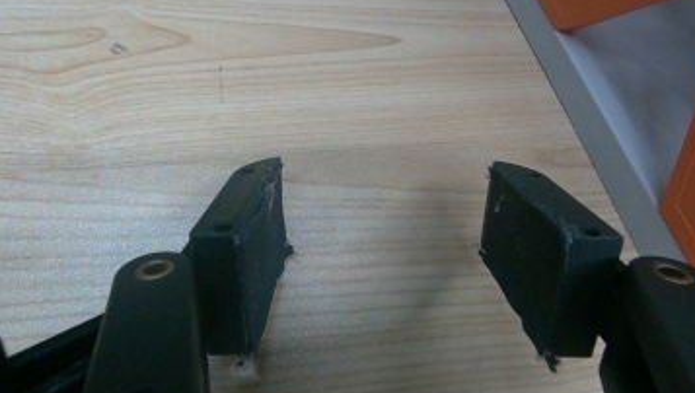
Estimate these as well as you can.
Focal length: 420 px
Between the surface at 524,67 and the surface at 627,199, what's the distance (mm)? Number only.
60

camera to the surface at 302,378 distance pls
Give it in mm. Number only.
95

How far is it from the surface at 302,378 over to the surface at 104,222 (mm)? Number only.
61

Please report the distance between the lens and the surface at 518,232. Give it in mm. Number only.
83

